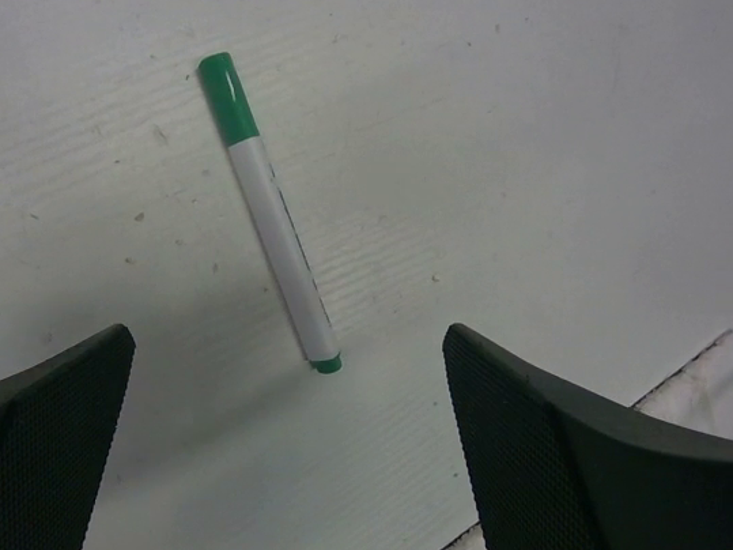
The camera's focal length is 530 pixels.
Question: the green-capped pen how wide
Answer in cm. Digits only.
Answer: 1.3

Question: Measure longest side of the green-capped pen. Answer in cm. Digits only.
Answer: 12.3

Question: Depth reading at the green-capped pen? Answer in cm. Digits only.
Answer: 19.4

